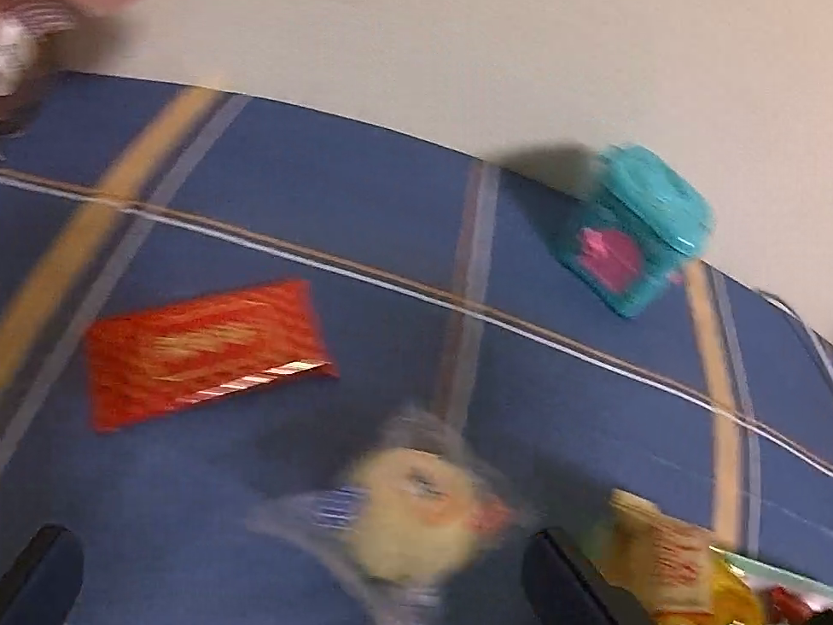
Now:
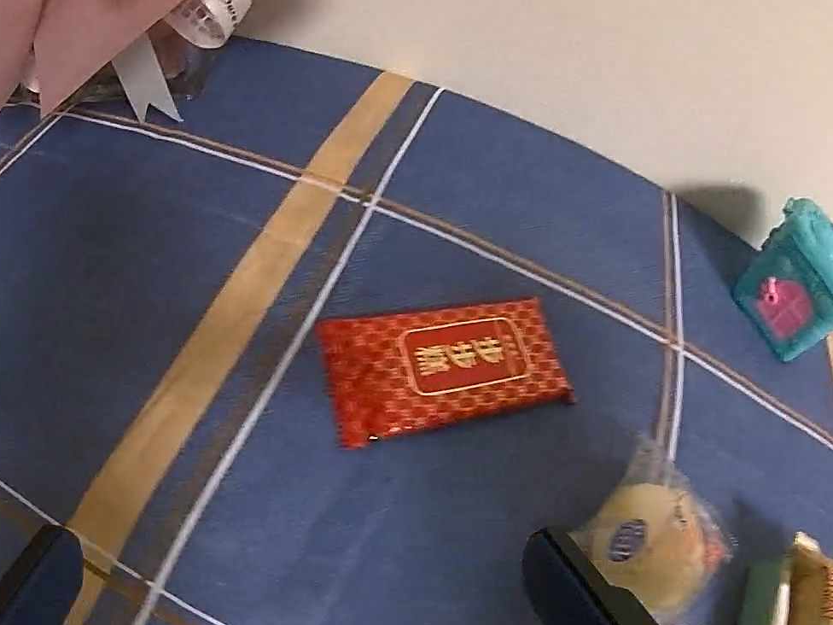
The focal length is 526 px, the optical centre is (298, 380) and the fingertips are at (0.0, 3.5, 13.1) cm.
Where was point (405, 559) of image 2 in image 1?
[149, 532]
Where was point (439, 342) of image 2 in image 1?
[187, 331]
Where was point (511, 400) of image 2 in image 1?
[260, 379]
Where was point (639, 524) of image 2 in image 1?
[360, 488]
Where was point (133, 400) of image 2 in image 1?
out of view
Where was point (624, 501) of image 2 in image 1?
[351, 467]
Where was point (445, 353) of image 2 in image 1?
[192, 340]
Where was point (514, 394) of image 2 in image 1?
[264, 373]
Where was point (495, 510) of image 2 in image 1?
[238, 482]
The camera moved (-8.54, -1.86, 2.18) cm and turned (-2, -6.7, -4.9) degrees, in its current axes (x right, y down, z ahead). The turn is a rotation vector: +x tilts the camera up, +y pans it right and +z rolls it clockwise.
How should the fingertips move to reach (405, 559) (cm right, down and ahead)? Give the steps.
In image 1: (149, 532)
Lens distortion: too large to triangulate
Estimated depth ≈ 19.8 cm
Right of the camera ≈ 4.3 cm
Down from the camera ≈ 7.1 cm
From the fingertips = (right, down, depth) − fingertips = (4.3, 7.1, 19.8) − (0.0, 3.5, 13.1) = (4.3, 3.6, 6.7) cm
Between the fingers? no
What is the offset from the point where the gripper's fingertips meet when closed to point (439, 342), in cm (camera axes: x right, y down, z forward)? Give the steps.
In image 1: (187, 331)
Lens distortion: small
Corrected for the turn = (187, 331) rotated by (2, 6.7, 4.9) degrees = (255, 307)
Shift in x = 255 − 439 = -184 px
Pixels from centre = 255 − 298 = -43 px
Depth = (focal length × move right − pixels from centre × move ahead) / shift = (526 × (-8.54) − (-43) × 2.18) / (-184) = (-4492.04 − (-93.74)) / (-184) = -4398.3 / (-184) = 23.9 cm
Right of the camera ≈ 6.6 cm
Down from the camera ≈ -1.8 cm
From the fingertips = (right, down, depth) − fingertips = (6.6, -1.8, 23.9) − (0.0, 3.5, 13.1) = (6.6, -5.3, 10.8) cm
Between the fingers? no
